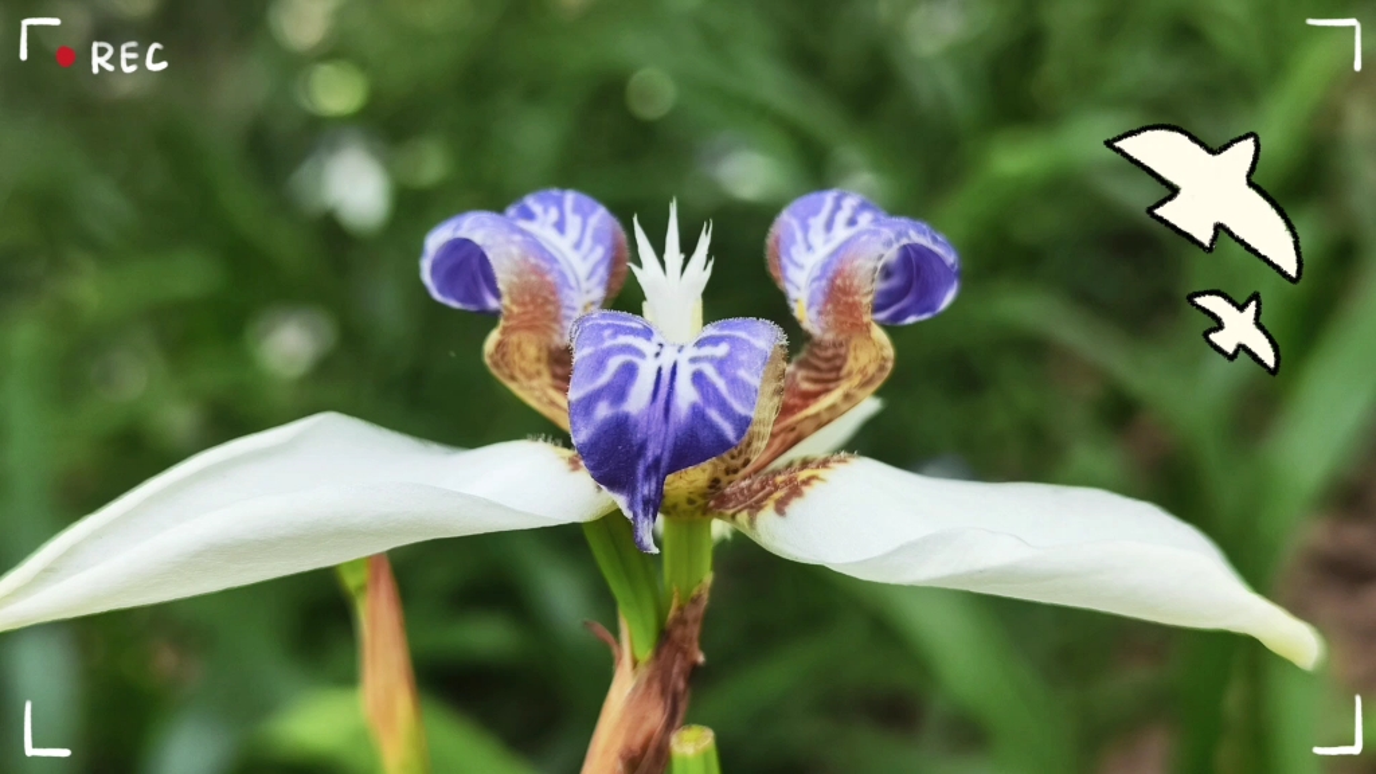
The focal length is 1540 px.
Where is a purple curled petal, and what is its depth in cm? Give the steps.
Location: (660, 402)
Opposite edges: (585, 465), (758, 320)
Size in the image = sqrt((758 - 585)**2 + (465 - 320)**2) = 226 px
Real size ~ 1.4 cm
Distance = focal length * real size / size in the image = 1540 * 1.4 / 226 = 9.5 cm
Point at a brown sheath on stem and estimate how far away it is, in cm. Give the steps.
Location: (647, 696)
Opposite edges: (612, 773), (703, 583)
Size in the image = sqrt((703 - 612)**2 + (773 - 583)**2) = 211 px
Real size ~ 1.3 cm
Distance = focal length * real size / size in the image = 1540 * 1.3 / 211 = 9.5 cm
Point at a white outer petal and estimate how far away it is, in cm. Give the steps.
Location: (1027, 548)
Opposite edges: (742, 519), (1312, 626)
Size in the image = sqrt((1312 - 742)**2 + (626 - 519)**2) = 580 px
Real size ~ 3.3 cm
Distance = focal length * real size / size in the image = 1540 * 3.3 / 580 = 8.8 cm
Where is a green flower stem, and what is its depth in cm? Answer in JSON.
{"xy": [629, 581], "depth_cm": 9.5}
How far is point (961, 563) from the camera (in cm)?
8.6
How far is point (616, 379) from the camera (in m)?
0.092
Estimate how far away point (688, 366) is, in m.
0.094
